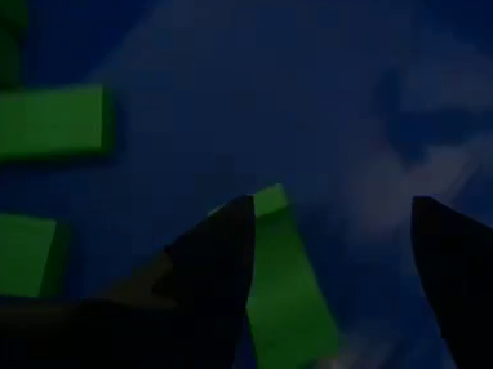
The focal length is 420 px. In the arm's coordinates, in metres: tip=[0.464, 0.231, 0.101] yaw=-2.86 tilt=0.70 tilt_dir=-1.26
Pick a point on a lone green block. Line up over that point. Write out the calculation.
Lone green block: at (287, 290)
Where the gripper would land: (328, 244)
Offset right in the image ~ -0.017 m
Offset up in the image ~ -0.019 m
Image right, in the arm's axes = (cos(yaw), sin(yaw)) = (cos(-2.86), sin(-2.86)) = (-0.961, -0.278)
Image up, in the arm's axes = (-sin(yaw), cos(yaw)) = (0.278, -0.961)
Move = offset right * image right + offset up * image up = -0.017 * (-0.961, -0.278) + (-0.019) * (0.278, -0.961) = (0.011, 0.023) m
New position = tip + move = (0.464, 0.231) + (0.011, 0.023) = (0.475, 0.254) m
Length of the move = sqrt(0.011**2 + 0.023**2) = 0.025 m
Lined up before the move (within 0.02 m)? 0.025 >= 0.02, so no
